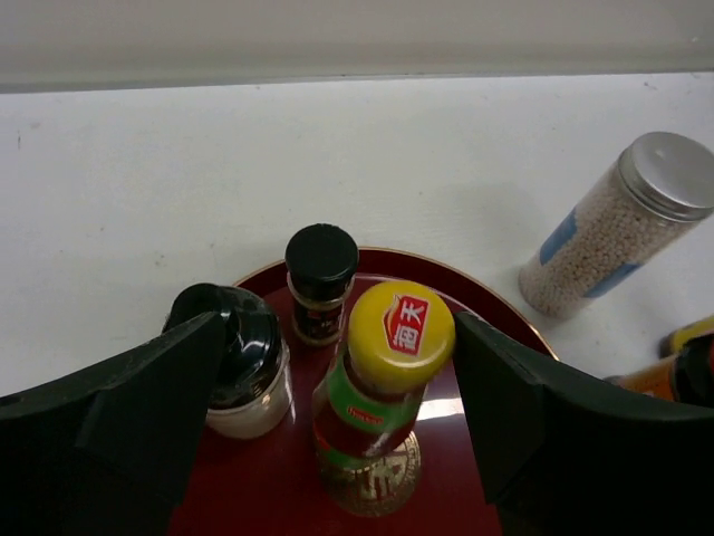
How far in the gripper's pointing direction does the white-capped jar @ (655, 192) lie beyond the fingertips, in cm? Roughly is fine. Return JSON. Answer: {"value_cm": 10}
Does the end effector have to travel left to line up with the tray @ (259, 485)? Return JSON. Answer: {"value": true}
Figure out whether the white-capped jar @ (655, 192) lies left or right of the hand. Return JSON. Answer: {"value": "right"}
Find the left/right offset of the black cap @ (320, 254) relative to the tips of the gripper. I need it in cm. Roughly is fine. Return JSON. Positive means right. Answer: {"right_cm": -1}
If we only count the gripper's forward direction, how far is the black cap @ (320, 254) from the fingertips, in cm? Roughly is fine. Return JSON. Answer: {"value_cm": 8}
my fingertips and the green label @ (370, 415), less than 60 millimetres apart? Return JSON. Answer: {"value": true}
